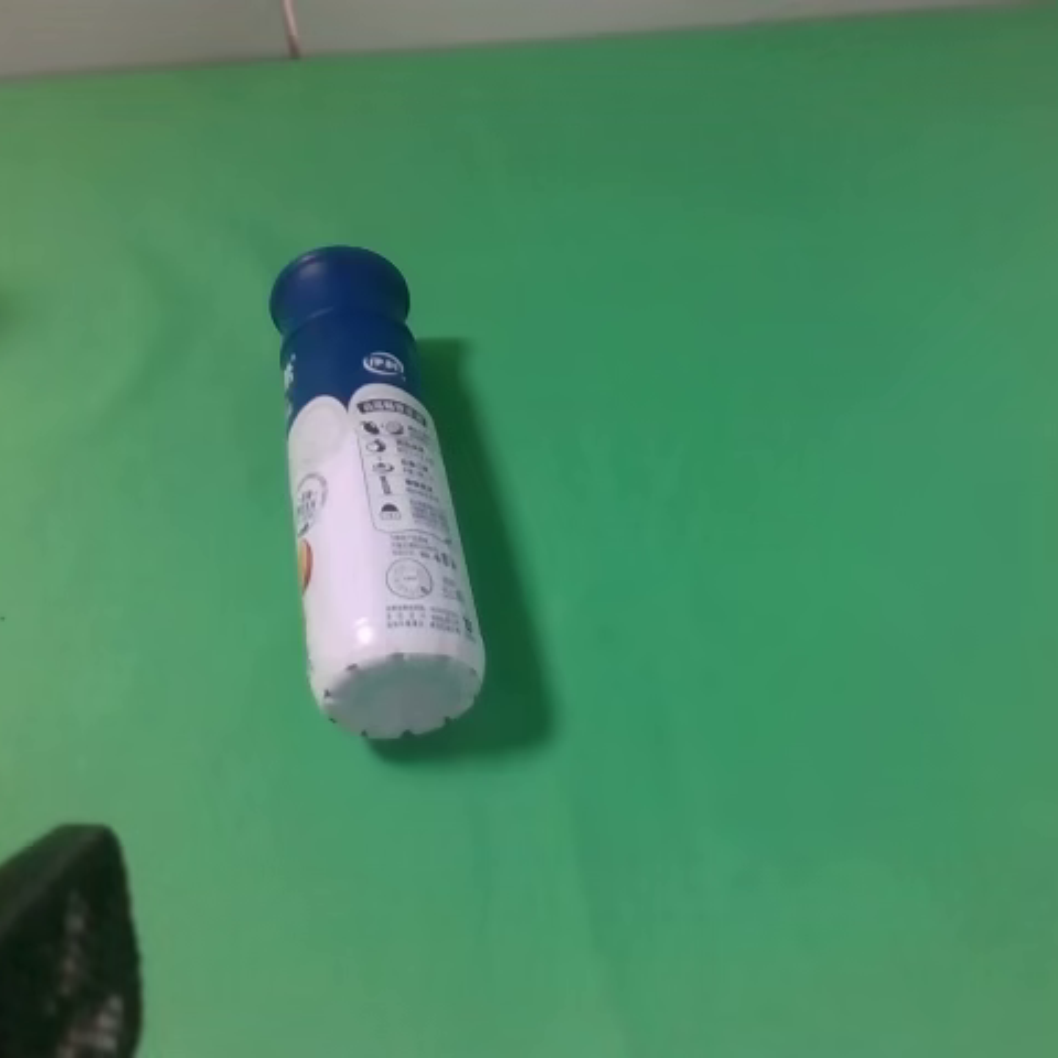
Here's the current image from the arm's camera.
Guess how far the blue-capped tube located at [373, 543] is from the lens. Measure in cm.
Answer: ~38.4cm
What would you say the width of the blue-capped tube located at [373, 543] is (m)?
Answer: ~0.048m
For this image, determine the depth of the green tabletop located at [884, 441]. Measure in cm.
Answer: ~48.3cm
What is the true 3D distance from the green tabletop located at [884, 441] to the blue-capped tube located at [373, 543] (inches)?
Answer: ~7.9in
